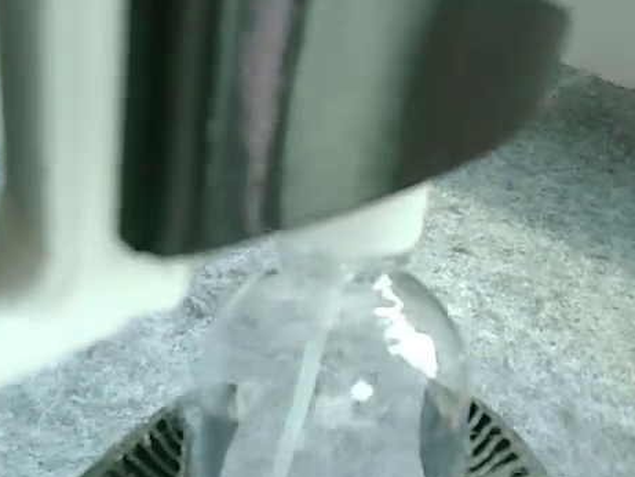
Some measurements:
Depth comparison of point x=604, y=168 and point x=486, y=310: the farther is point x=604, y=168.
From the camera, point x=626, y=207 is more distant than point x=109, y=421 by 0.122m.
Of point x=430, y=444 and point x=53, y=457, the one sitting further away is point x=53, y=457.
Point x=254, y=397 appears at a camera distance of 0.095m.
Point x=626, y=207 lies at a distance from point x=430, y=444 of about 0.274m.
